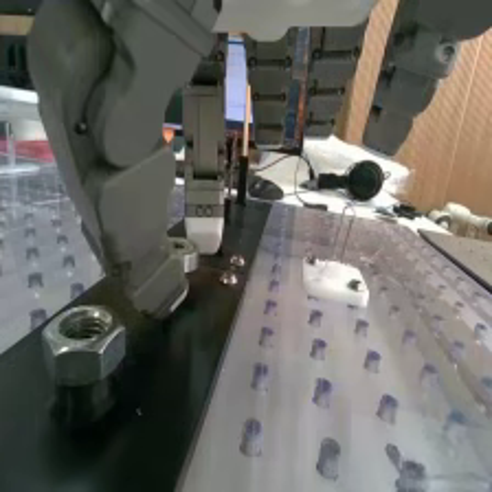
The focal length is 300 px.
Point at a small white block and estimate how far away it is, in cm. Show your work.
Pixel: (334, 282)
Endpoints: (303, 276), (367, 289)
Size in the image = √((367 - 303)² + (289 - 276)²) = 65 px
Real size ≈ 3.8 cm
Depth = focal length · real size / size in the image = 300 · 3.8 / 65 = 17.5 cm
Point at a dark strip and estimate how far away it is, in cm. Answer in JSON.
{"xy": [165, 374], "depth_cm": 10.1}
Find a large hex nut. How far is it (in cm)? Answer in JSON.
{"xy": [86, 341], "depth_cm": 7.7}
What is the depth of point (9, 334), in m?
0.12
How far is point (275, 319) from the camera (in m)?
0.15
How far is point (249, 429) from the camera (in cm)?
9.4
